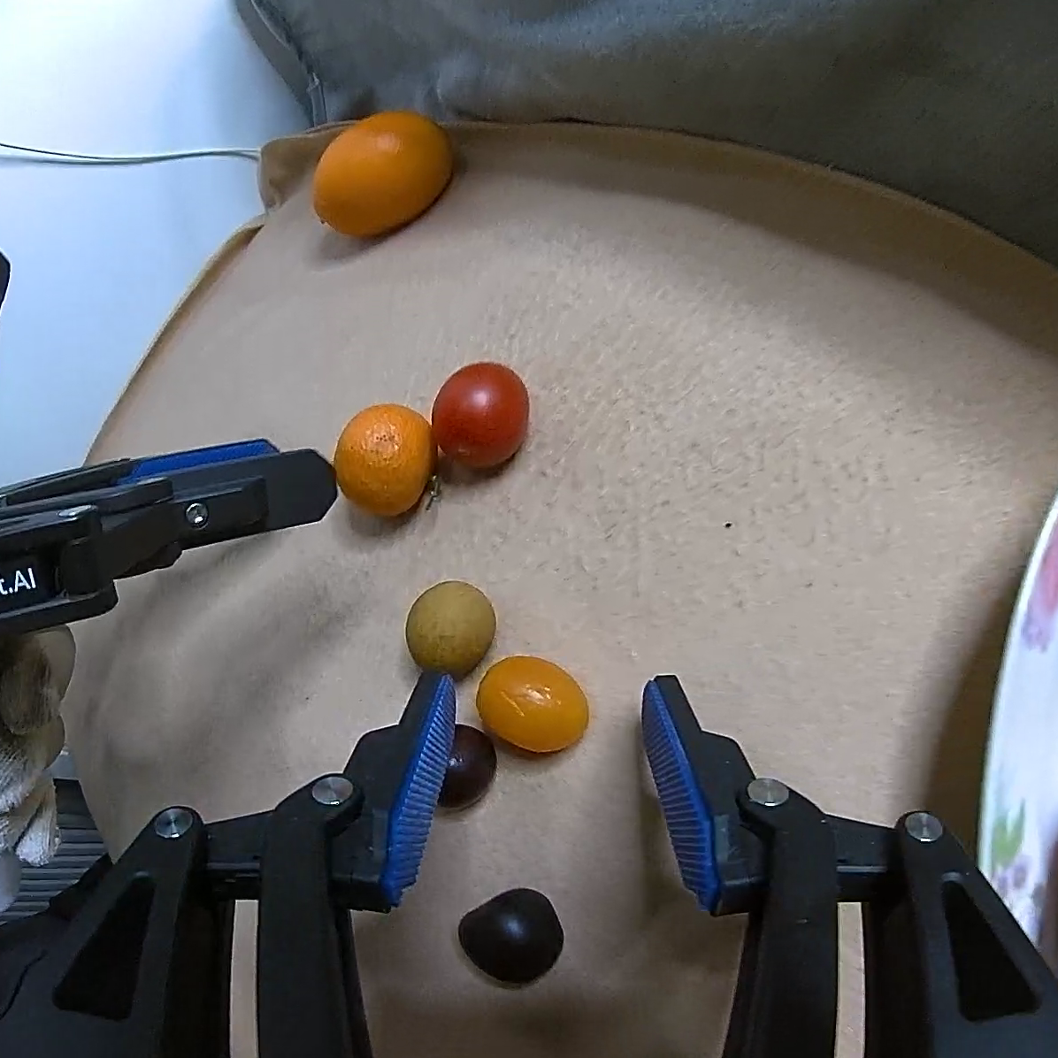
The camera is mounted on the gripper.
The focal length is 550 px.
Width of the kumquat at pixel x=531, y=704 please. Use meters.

0.029 meters

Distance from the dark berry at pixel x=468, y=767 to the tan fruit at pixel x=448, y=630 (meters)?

0.036 meters

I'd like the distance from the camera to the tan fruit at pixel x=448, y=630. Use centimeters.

14.0 centimeters

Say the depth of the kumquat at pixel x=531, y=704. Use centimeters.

12.7 centimeters

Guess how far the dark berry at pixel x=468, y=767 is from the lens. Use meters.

0.133 meters

